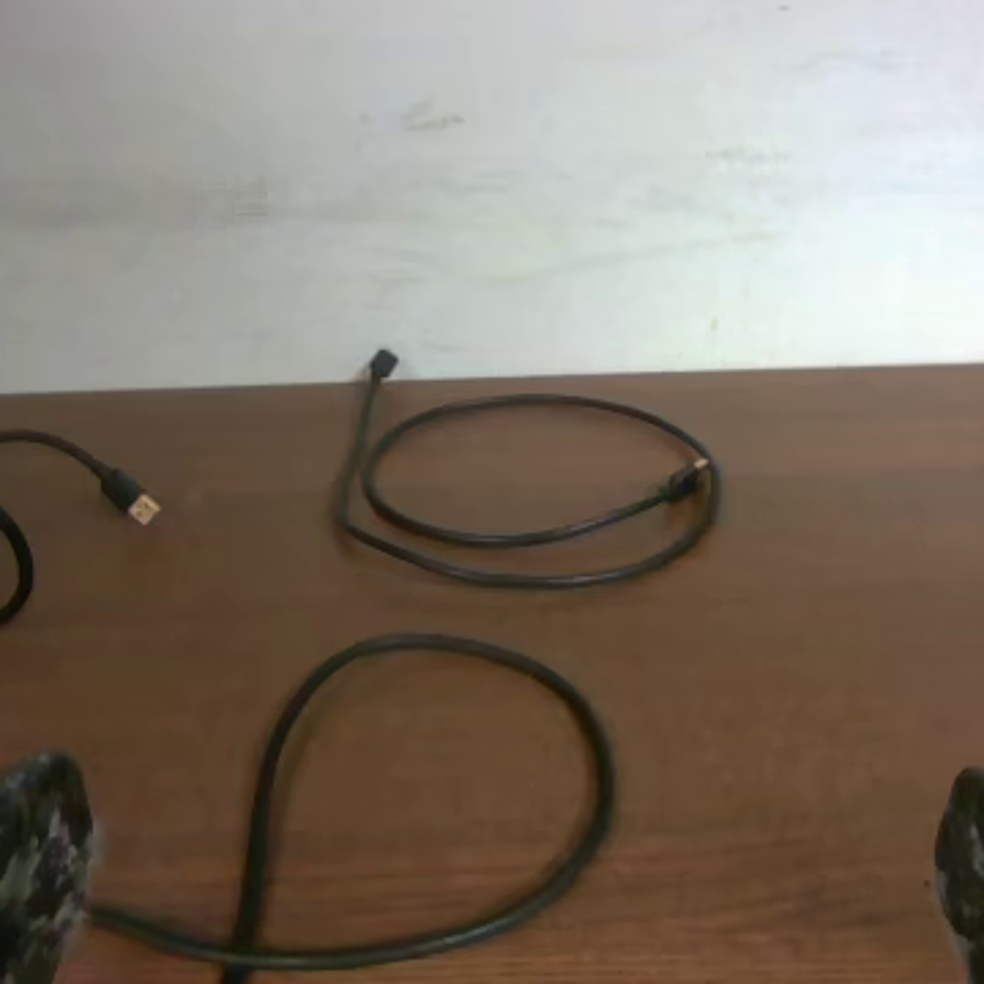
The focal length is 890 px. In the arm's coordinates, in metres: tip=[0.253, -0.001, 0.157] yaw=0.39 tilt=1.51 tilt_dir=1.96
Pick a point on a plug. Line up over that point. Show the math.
Plug: at (121, 487)
Where the gripper would land: below the image
Gap right in the image ≈ -0.222 m
Gap up in the image ≈ 0.339 m
Image right, in the arm's axes = (cos(yaw), sin(yaw)) = (cos(0.39), sin(0.39)) = (0.925, 0.380)
Image up, in the arm's axes = (-sin(yaw), cos(yaw)) = (-0.380, 0.925)
Move = gap right × image right + gap up × image up = -0.222 × (0.925, 0.380) + 0.339 × (-0.380, 0.925) = (-0.334, 0.229) m
Goal = tip + move = (0.253, -0.001) + (-0.334, 0.229) = (-0.081, 0.228) m
Length of the move = √((-0.334)² + 0.229²) = 0.405 m
Lined up already (within 0.02 m)? 0.405 ≥ 0.02, so no
